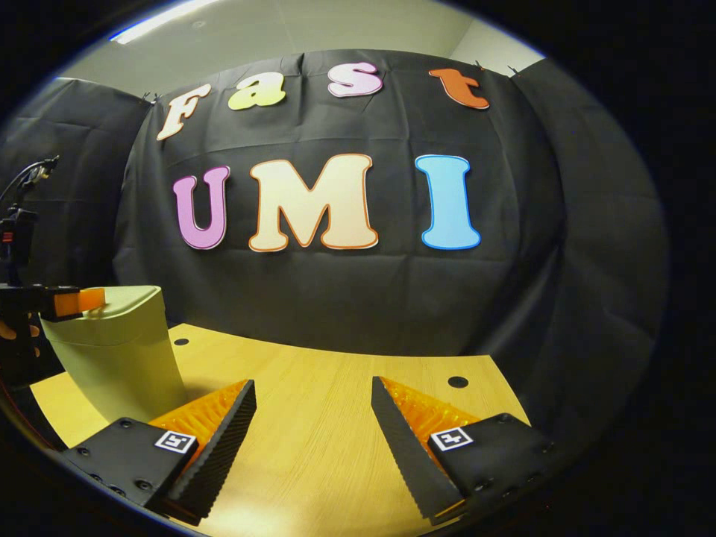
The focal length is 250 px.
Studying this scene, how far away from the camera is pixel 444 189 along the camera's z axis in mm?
610

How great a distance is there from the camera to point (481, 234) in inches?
24.32

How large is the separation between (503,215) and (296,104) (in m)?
0.766

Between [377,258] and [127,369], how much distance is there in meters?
0.640

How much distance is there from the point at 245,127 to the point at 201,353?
868 mm

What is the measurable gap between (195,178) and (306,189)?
419 mm

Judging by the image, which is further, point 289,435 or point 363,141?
point 363,141

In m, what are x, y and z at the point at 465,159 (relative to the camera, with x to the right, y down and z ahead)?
(0.335, -0.362, 0.598)

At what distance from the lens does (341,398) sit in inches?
18.11

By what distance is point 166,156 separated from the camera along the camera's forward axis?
627mm

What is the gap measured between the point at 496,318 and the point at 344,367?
50.4cm

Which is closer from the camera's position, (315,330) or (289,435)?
(289,435)

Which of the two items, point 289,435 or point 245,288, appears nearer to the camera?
point 289,435

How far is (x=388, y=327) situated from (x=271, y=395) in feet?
1.300

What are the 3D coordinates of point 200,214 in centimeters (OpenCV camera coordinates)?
(-52.3, -21.6, 65.8)

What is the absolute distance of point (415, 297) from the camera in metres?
0.663

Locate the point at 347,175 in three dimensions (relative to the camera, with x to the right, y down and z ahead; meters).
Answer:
(-0.020, -0.300, 0.634)

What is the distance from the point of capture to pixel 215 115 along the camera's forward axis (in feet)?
1.990

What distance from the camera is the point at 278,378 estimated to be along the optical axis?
516 mm

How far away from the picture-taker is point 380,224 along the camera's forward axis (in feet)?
2.107

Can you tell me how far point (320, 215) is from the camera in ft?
2.149
